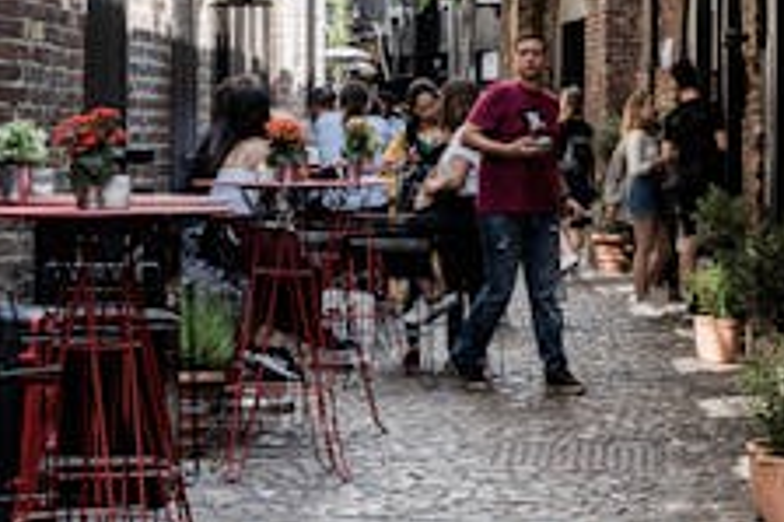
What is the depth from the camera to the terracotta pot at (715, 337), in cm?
1510.9
